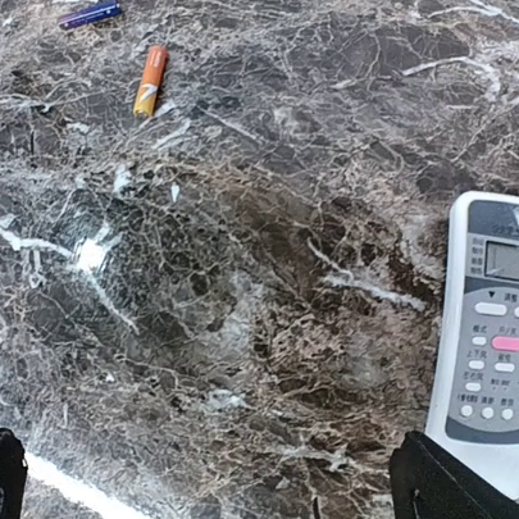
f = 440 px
The side of the gripper that the dark blue battery located at <105, 10> is on is the left.
Your fingertips get to the orange battery located at <156, 62> if you move the hand 30 mm left, 77 mm up and 188 mm forward.
The gap between the jaw tips and the remote control is about 128 mm.
Seen from the wrist camera, the dark blue battery located at <105, 10> sits off the gripper axis vertically, at 111 mm up.
